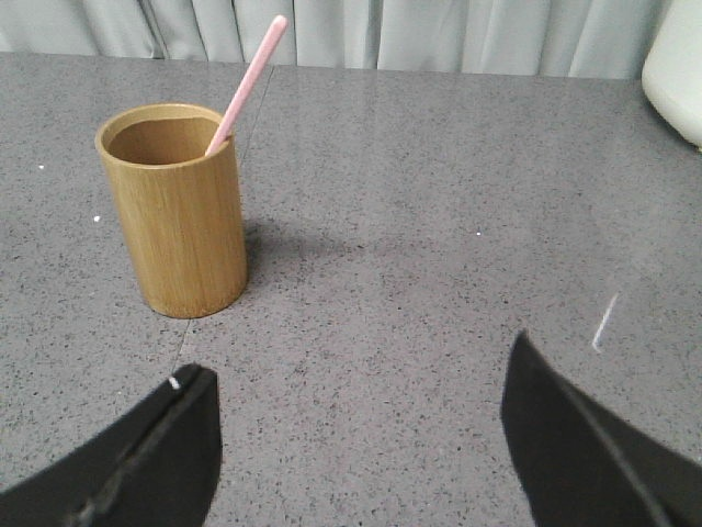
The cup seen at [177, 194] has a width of seventy-seven millimetres.
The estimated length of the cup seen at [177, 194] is one hundred fifty millimetres.
